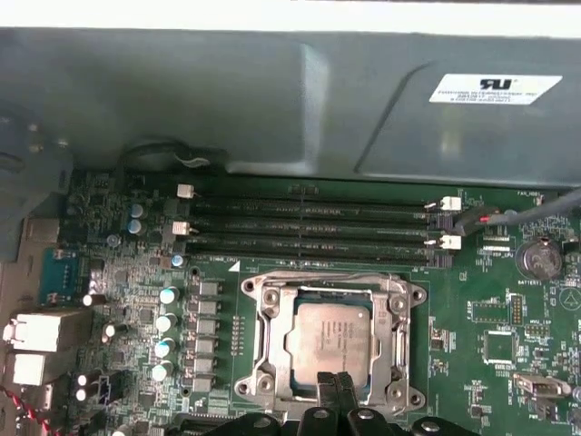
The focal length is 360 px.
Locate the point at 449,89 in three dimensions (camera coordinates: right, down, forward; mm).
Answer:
(46, -38, 103)

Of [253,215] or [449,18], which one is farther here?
[253,215]

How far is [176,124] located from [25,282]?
12.2cm

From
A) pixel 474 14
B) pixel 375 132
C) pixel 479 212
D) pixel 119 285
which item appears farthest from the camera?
pixel 119 285

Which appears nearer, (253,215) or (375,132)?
(375,132)

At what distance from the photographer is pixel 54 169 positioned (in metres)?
0.167

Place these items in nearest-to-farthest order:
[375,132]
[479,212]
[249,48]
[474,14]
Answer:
[474,14]
[249,48]
[375,132]
[479,212]

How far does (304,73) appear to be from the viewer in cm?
10.3

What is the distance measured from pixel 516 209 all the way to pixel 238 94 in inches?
6.79

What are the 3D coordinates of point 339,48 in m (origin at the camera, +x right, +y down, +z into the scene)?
(0.012, -0.042, 0.087)

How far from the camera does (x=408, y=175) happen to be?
20.0 cm

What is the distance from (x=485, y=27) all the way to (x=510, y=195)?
0.173 metres

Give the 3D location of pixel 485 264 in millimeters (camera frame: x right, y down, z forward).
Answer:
(109, 24, 201)

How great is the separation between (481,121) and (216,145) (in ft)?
0.382

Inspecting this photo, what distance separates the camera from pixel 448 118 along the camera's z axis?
12.3 cm

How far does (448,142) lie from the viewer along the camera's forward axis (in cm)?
14.6

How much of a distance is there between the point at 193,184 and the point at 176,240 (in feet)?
0.116

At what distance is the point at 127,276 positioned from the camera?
207mm

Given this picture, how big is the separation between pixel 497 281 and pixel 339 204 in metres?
0.098

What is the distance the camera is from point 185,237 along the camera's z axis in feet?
0.650

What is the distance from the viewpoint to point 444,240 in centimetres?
18.6

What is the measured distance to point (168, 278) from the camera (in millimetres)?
206
